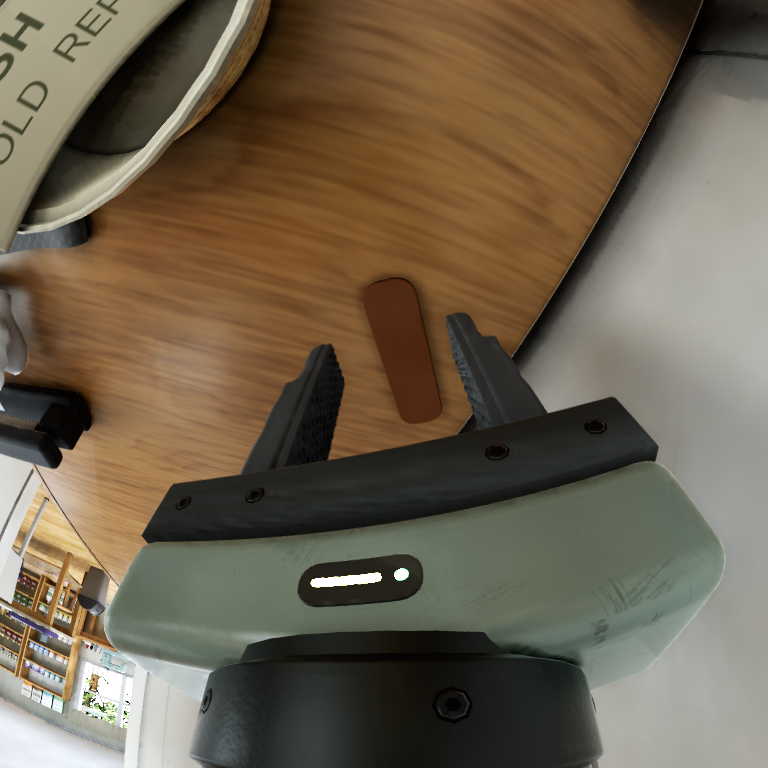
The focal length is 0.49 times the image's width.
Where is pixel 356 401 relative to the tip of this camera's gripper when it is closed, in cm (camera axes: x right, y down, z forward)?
(-2.4, 2.9, 8.1)

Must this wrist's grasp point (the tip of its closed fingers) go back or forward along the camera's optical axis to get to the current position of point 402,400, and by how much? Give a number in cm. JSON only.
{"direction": "forward", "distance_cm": 7.9}

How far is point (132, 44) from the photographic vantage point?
0.258 ft

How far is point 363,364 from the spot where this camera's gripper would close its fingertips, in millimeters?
63

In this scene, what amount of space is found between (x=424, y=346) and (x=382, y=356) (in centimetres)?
2.7

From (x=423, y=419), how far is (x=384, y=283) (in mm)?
114

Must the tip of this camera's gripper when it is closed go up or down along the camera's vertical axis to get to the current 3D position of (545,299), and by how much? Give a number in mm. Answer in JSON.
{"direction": "up", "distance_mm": 37}

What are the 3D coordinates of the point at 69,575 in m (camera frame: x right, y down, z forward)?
(-3.231, 1.968, 2.500)

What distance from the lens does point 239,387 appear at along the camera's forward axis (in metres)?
0.253

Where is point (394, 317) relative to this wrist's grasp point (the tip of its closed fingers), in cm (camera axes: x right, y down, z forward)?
(0.2, -2.3, 3.4)

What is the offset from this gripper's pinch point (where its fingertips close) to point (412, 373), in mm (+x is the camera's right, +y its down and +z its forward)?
(14, 10, 63)

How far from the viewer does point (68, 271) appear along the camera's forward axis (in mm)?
180

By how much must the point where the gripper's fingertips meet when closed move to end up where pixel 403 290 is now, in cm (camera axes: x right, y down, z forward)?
(0.6, -3.7, 2.2)

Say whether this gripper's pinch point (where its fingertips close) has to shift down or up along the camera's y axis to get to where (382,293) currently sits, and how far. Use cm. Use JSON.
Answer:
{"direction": "up", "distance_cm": 3.5}

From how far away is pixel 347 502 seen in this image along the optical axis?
6.6cm

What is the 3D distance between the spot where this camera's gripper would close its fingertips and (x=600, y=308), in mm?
126

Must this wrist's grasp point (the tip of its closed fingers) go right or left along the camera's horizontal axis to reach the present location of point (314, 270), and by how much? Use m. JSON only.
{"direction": "left", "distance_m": 0.043}

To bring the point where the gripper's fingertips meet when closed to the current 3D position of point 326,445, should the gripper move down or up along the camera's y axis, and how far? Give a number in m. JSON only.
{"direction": "down", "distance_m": 0.040}

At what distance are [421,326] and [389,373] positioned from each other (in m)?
0.041

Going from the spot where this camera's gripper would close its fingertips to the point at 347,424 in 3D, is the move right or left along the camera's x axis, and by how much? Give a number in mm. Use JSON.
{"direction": "left", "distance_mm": 32}
